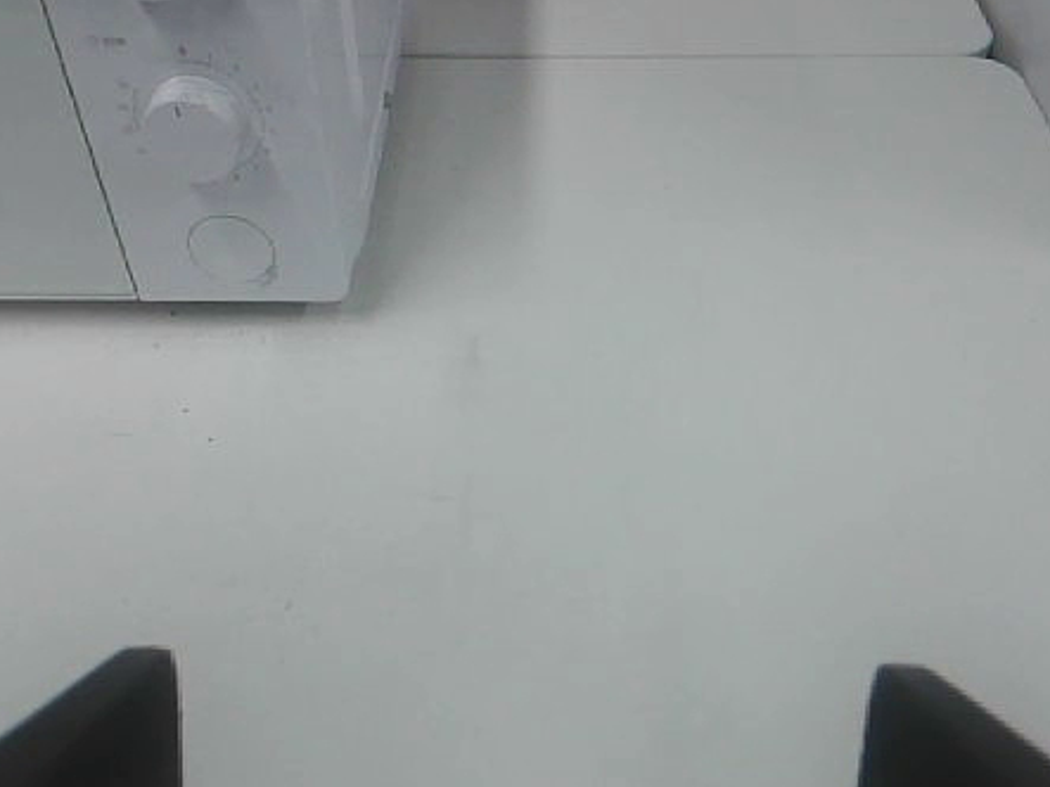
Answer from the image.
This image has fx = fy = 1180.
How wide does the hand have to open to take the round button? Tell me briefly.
Approximately 3.5 cm.
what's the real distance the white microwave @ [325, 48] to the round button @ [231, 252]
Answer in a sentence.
It comes to 9.5 cm.
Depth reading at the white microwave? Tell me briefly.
Around 45.6 cm.
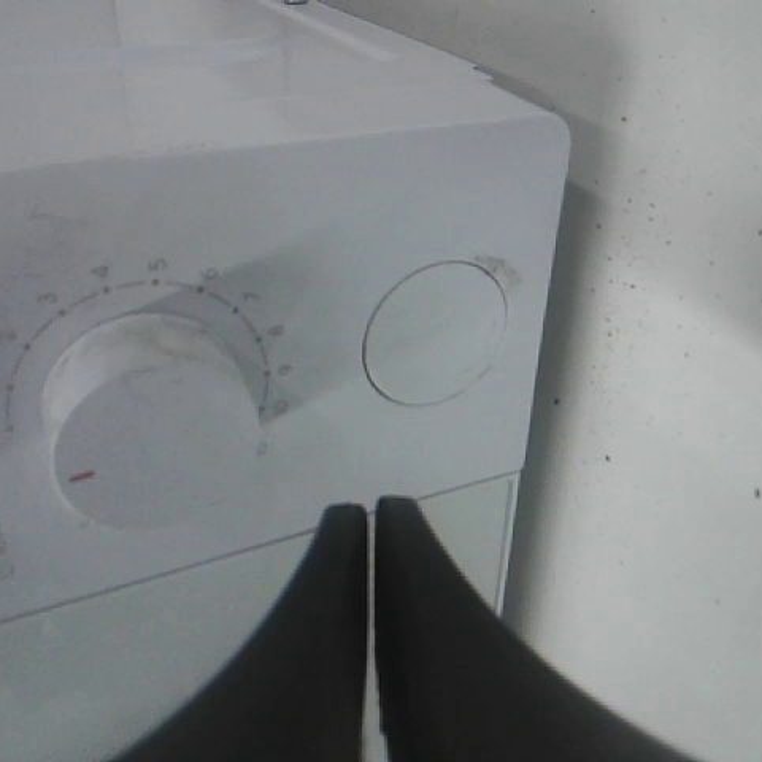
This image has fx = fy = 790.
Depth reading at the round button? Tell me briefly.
Around 16.3 cm.
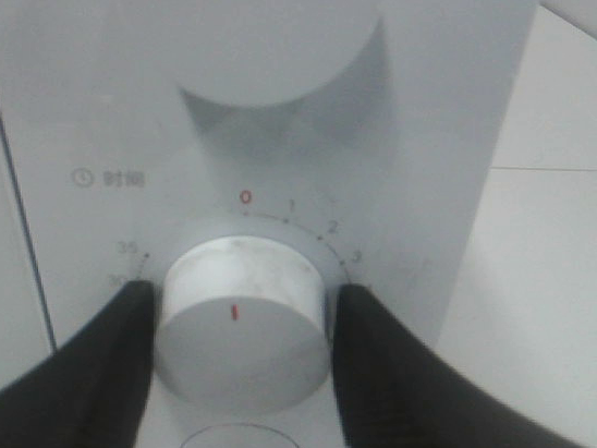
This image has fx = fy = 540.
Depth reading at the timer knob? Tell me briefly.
Around 10.4 cm.
